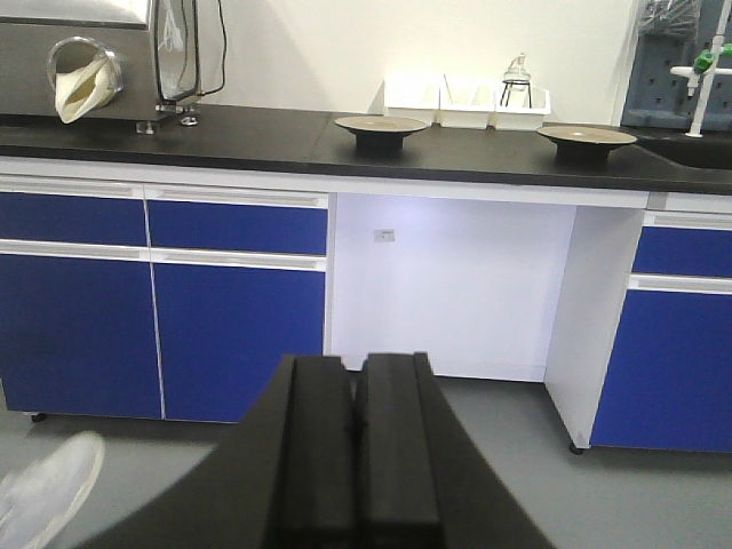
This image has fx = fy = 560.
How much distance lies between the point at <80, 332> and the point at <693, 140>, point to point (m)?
1.705m
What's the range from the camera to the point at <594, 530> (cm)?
125.9cm
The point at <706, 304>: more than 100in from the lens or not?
no
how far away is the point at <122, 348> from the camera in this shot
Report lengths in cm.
133.2cm
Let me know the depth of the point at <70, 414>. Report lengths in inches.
55.5in
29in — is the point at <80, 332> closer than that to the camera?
no
